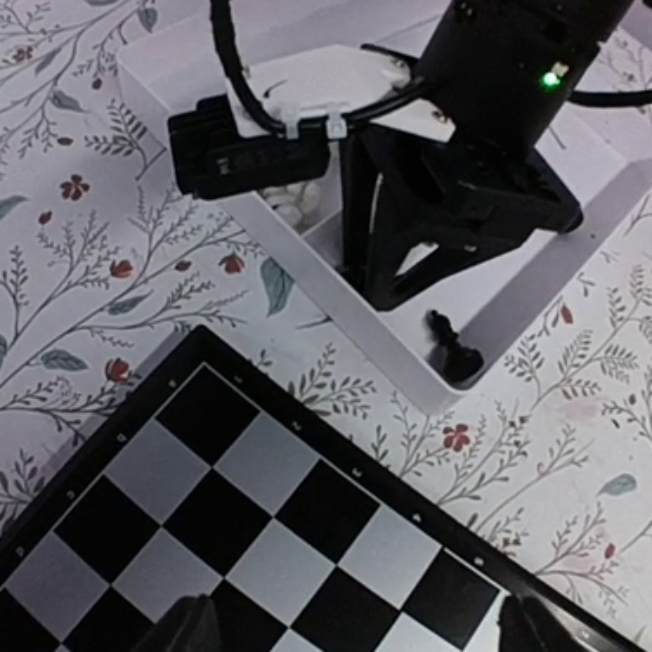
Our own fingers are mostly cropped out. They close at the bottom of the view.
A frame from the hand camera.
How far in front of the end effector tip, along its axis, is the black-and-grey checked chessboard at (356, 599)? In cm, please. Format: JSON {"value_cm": 8.7}
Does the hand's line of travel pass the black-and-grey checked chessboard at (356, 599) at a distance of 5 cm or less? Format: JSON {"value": false}
